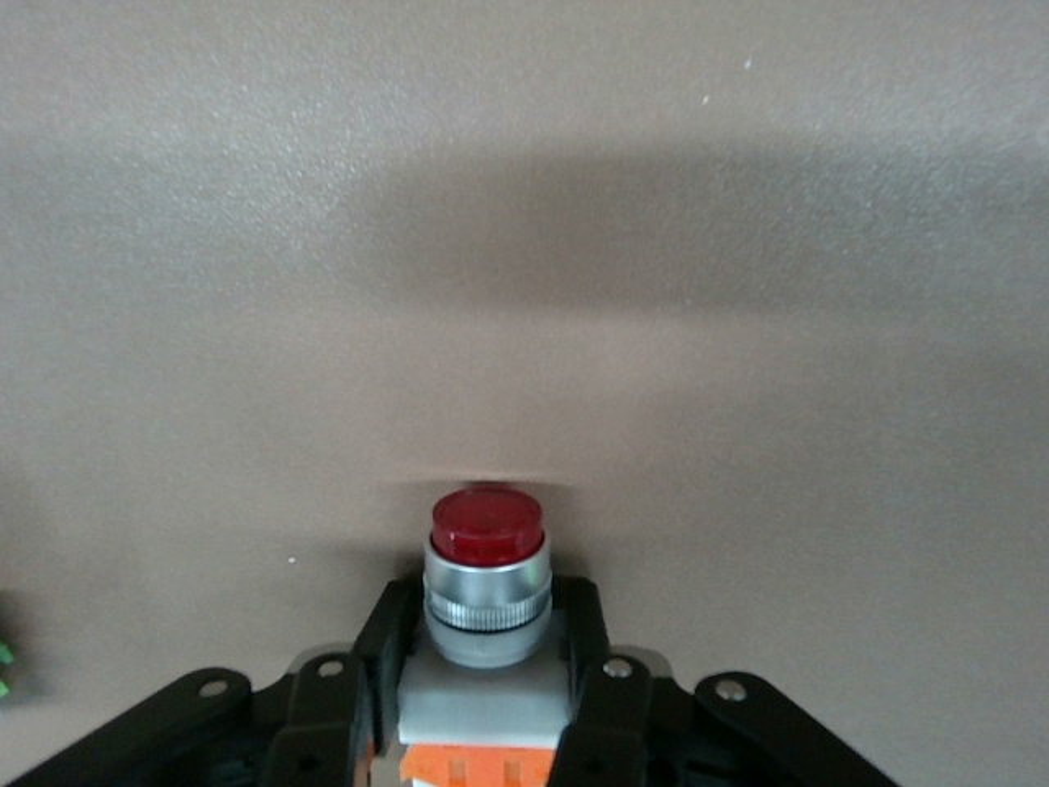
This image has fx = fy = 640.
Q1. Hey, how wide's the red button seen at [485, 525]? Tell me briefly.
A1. Close to 0.9 inches.

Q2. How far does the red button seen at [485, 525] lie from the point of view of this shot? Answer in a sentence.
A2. The red button seen at [485, 525] sits about 5.2 inches away.

